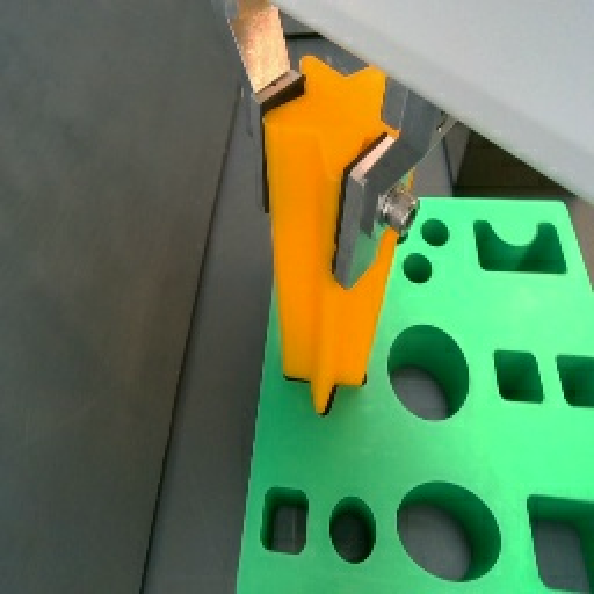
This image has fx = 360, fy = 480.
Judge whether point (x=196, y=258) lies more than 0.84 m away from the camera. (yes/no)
No.
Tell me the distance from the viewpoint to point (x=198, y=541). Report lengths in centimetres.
25.6 cm.
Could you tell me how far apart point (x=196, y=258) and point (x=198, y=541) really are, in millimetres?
183 mm.
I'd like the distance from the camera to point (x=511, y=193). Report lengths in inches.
14.0 in.
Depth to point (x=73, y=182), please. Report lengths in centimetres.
27.7 cm.
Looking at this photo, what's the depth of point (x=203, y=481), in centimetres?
27.3 cm.
